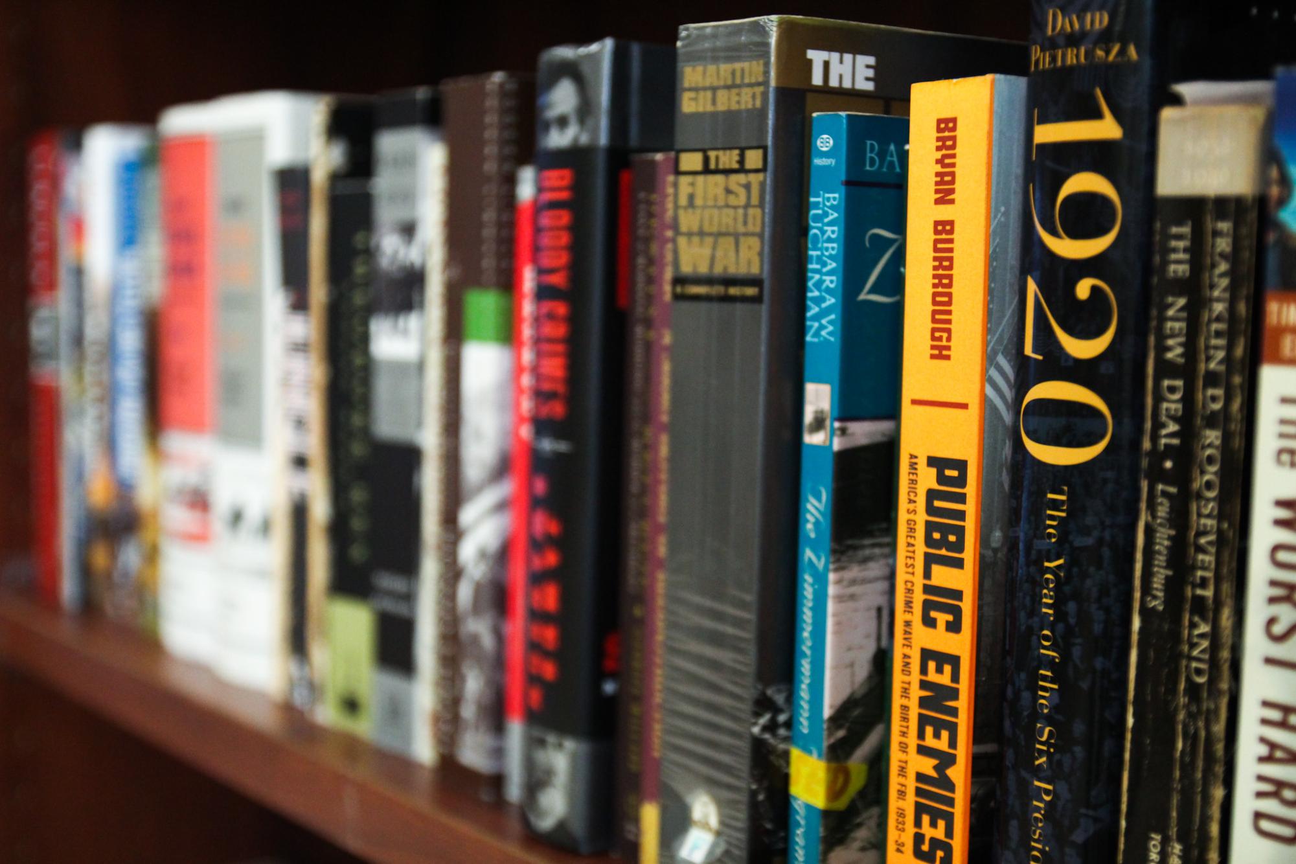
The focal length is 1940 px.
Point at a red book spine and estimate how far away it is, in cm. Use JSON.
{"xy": [520, 493], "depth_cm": 63.0}
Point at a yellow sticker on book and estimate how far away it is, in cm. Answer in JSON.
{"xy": [824, 781], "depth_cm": 52.2}
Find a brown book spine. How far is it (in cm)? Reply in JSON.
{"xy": [467, 269], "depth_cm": 64.3}
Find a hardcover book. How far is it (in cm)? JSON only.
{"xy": [582, 421], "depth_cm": 59.2}
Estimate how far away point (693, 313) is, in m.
0.55
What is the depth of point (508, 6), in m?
0.90
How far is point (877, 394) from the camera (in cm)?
51.9
